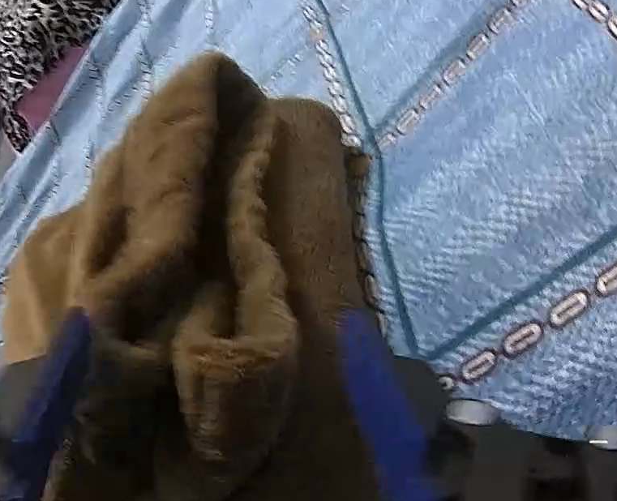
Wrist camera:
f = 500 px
What's the z-distance of the leopard-print cloth seen at (49, 1) from the camera? Answer in a sentence.

The camera is 38.8 inches from the leopard-print cloth seen at (49, 1).

Is the surface at (555, 376) or the surface at (465, 35) the nearer one? Answer in a sentence.

The surface at (555, 376) is closest.

Which of these is closer to the viewer: the surface at (439, 44) or the surface at (329, 86)? Tell me briefly.

Should be the surface at (439, 44).

Camera-to-surface at (464, 185) range? Answer in a sentence.

That's 7.0 inches.

